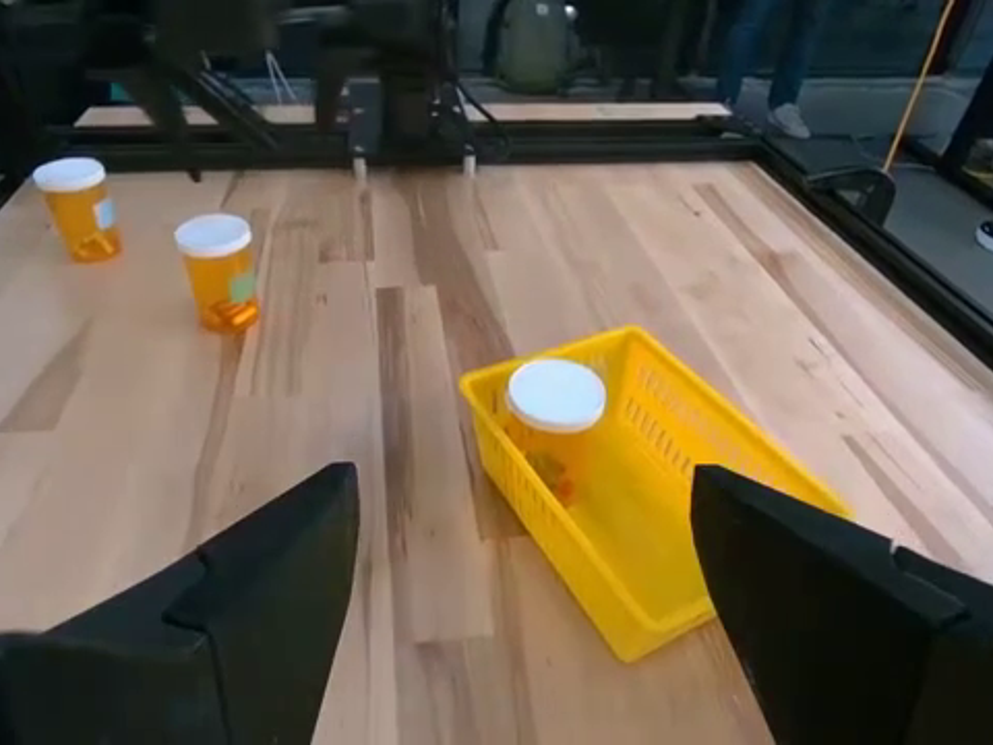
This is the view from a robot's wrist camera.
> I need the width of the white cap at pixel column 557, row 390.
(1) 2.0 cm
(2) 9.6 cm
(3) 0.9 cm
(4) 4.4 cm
4
